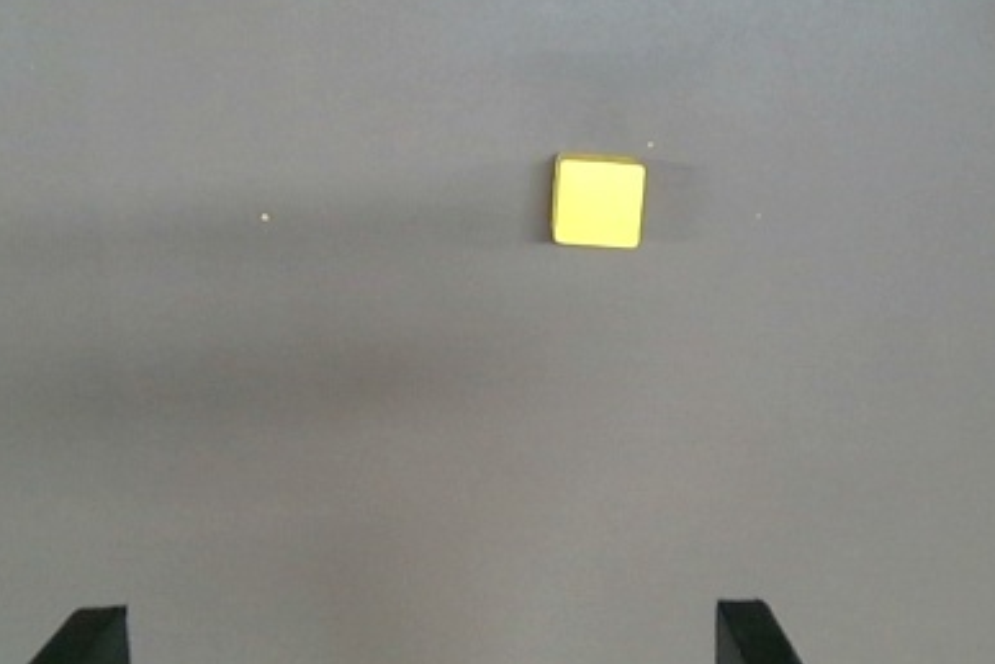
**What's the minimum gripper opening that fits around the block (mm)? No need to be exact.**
56 mm

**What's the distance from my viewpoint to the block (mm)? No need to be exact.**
588 mm

